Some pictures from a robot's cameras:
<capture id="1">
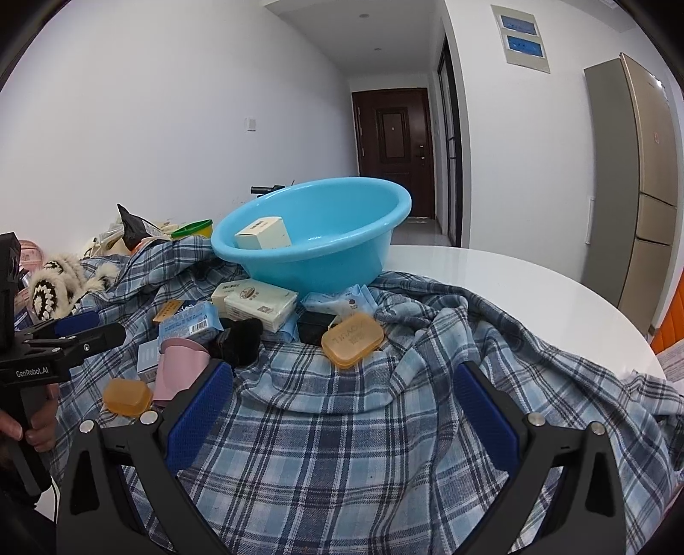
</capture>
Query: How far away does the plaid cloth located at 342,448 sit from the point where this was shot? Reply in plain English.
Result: In camera coordinates, the plaid cloth located at 342,448 has a depth of 170 millimeters.
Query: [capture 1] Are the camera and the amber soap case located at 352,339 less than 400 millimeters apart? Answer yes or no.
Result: yes
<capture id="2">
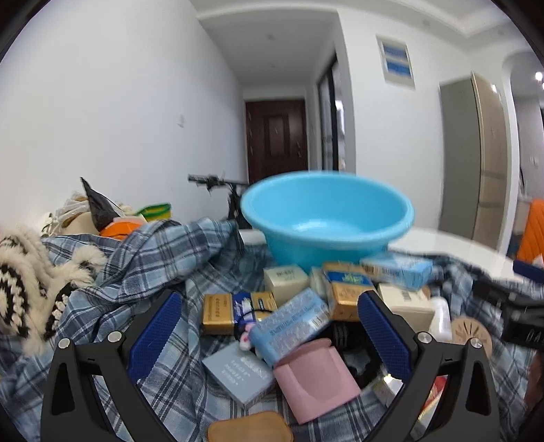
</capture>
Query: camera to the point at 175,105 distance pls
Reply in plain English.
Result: The image puts the point at 175,105 at a depth of 1076 millimeters.
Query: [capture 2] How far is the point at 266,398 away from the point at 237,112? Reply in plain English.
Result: Between the point at 266,398 and the point at 237,112, the distance is 3301 millimeters.
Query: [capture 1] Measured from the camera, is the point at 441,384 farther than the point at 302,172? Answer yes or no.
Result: no
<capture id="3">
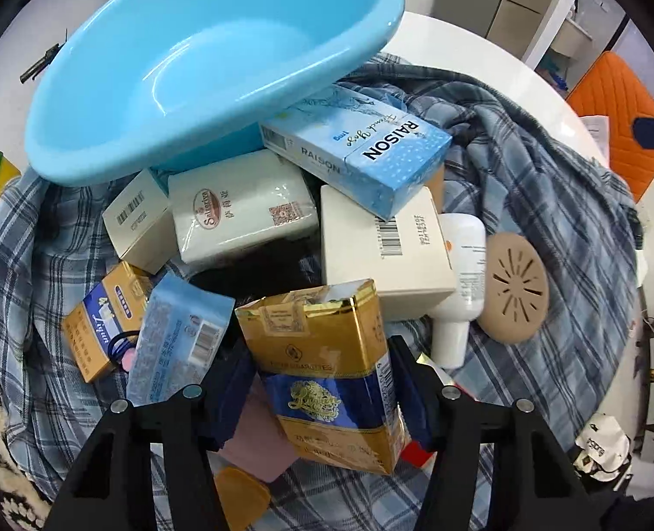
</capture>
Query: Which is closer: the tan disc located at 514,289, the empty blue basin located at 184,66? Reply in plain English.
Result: Of the tan disc located at 514,289 and the empty blue basin located at 184,66, the lower depth value goes to the tan disc.
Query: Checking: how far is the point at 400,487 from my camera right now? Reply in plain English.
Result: The range from the camera to the point at 400,487 is 118 millimeters.
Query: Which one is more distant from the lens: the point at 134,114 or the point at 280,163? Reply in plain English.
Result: Checking the point at 134,114 against the point at 280,163, the farther from the camera turns out to be the point at 134,114.
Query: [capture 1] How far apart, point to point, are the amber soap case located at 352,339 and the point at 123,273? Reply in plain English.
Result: The amber soap case located at 352,339 and the point at 123,273 sit about 391 millimeters from each other.
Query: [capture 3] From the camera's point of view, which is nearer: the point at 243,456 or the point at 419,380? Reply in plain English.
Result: Of the two, the point at 243,456 and the point at 419,380, the one nearest the camera is the point at 419,380.
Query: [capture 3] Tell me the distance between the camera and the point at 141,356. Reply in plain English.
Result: The z-distance from the camera to the point at 141,356 is 94 millimeters.
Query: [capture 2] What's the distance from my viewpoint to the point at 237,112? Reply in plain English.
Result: Along the camera's viewing axis, the point at 237,112 is 2871 millimeters out.
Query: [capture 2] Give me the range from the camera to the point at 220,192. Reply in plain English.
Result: The z-distance from the camera to the point at 220,192 is 2063 millimeters.
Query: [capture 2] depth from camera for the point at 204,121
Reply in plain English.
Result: The z-distance from the camera to the point at 204,121 is 1583 millimeters.
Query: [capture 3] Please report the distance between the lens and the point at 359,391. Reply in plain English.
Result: The image puts the point at 359,391 at a depth of 78 millimeters.
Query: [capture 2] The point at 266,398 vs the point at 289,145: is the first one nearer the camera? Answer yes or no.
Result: yes
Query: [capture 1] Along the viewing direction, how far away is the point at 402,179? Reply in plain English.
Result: The distance between the lens and the point at 402,179 is 3908 millimeters.
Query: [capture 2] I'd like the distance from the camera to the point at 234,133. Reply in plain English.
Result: The depth of the point at 234,133 is 2699 millimeters.
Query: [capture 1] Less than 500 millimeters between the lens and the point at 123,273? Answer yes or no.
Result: yes
